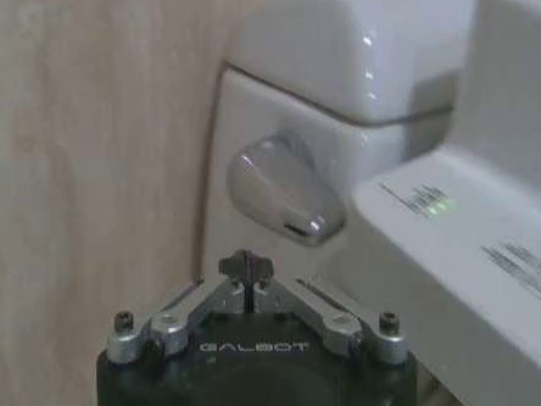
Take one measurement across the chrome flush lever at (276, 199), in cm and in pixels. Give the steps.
True size ≈ 4.7 cm
Edges: (252, 217), (316, 171)
Size in the image = √((316 - 252)² + (217 - 171)²) = 79 px
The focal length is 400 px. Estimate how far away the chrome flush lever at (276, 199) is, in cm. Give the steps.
Distance = focal length · true size / size in the image = 400 · 4.7 / 79 = 23.8 cm
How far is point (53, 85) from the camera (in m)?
0.293
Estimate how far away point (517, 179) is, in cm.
19.7
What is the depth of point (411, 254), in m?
0.151
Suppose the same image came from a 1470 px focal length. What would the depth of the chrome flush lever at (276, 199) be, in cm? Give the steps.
Distance = focal length · true size / size in the image = 1470 · 4.7 / 79 = 87.5 cm
